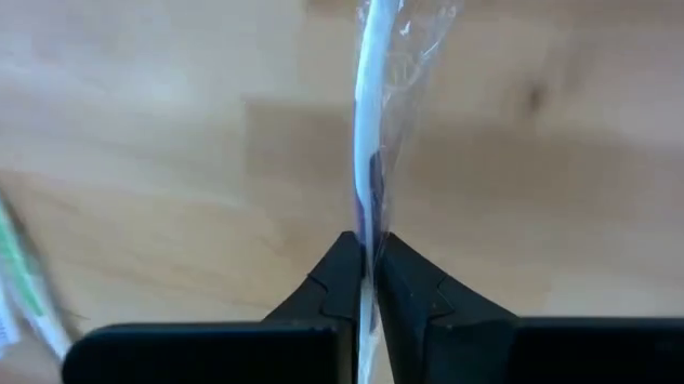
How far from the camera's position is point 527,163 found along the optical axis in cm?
10.8

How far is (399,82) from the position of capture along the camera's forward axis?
109 millimetres

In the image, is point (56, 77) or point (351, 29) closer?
point (351, 29)

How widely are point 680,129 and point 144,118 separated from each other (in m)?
0.17

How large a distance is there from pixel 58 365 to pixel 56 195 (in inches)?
4.53

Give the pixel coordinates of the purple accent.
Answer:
(366, 214)

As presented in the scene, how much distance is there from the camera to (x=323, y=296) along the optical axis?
0.07 metres

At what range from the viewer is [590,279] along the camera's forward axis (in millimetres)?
115

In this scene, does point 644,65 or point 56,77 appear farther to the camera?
point 56,77

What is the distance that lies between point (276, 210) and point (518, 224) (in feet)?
0.28

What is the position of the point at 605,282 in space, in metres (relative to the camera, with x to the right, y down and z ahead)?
(0.087, 0.030, 0.115)

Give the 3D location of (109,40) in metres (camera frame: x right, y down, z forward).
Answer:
(-0.084, -0.055, 0.126)

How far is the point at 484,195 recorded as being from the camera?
114 mm

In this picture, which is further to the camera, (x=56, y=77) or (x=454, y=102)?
(x=56, y=77)

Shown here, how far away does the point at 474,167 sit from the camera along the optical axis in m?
0.11

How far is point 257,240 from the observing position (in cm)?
14.1

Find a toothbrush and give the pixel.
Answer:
(365, 127)

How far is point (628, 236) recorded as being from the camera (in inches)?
4.26

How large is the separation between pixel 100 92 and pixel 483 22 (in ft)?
0.46
